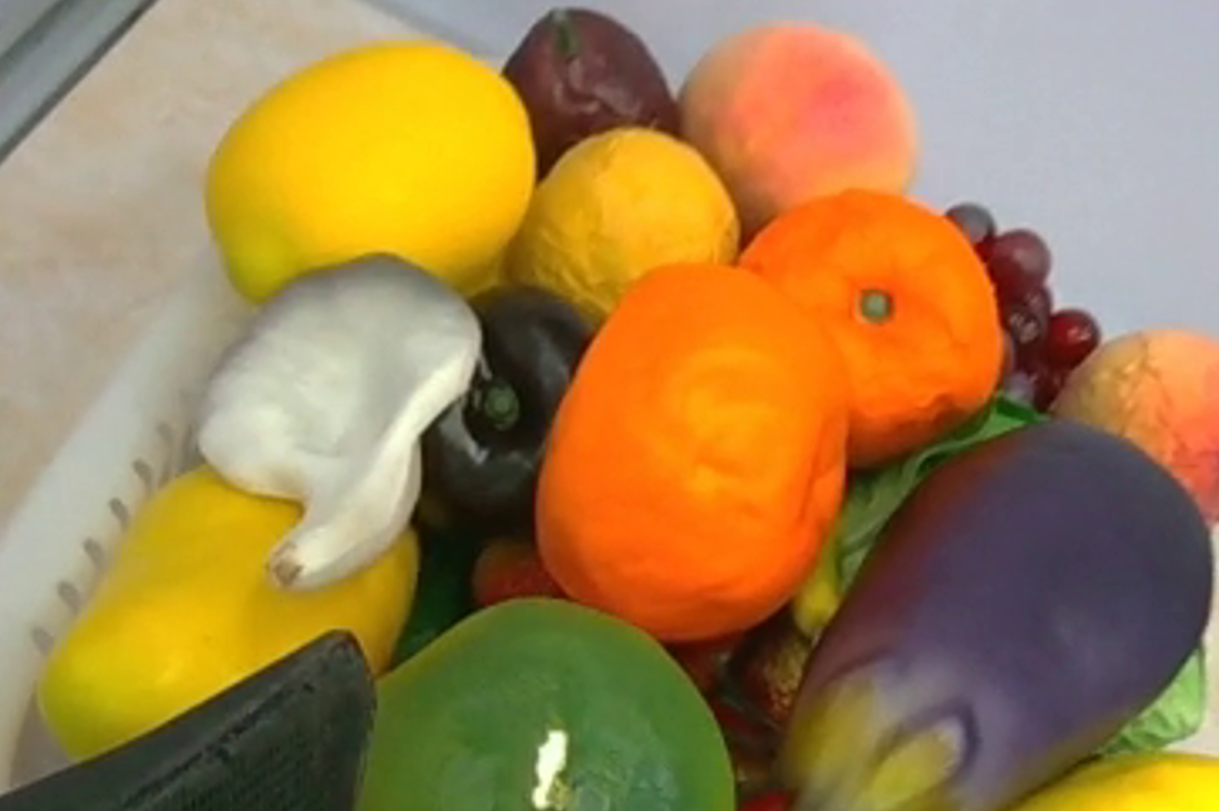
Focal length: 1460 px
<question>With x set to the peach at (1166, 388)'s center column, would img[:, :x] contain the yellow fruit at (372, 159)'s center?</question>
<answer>Yes.</answer>
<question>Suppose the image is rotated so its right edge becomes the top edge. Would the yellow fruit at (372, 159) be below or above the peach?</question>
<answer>Below.</answer>
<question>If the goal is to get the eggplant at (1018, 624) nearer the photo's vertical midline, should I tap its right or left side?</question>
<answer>Right.</answer>
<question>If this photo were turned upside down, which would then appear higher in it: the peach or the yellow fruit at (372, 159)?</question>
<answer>The peach.</answer>
